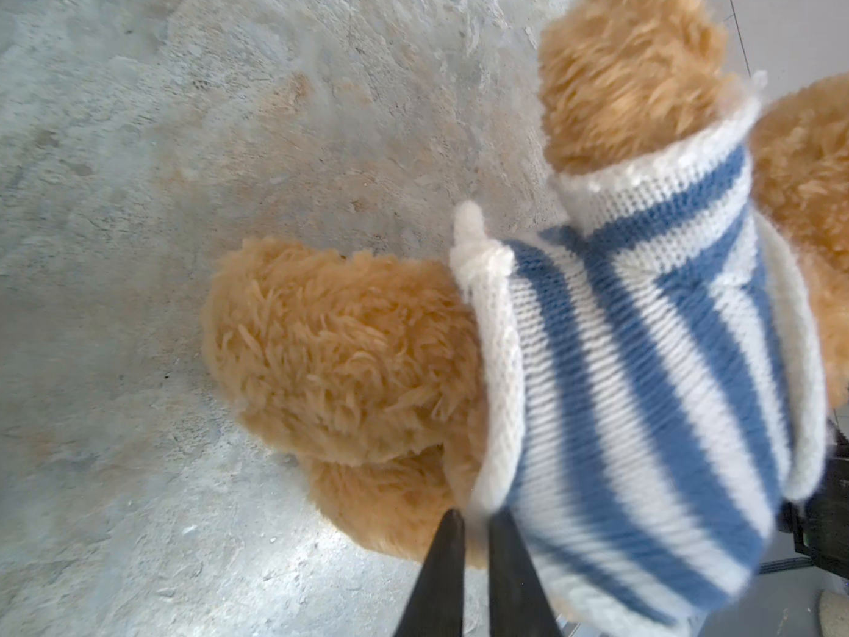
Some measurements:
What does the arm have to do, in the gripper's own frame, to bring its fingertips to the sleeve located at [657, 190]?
3.8 cm right / 6.8 cm up / 2.1 cm forward

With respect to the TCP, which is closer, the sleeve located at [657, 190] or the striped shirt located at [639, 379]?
striped shirt

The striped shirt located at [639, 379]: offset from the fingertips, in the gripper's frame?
3.6 cm right / 3.2 cm up / 1.0 cm forward

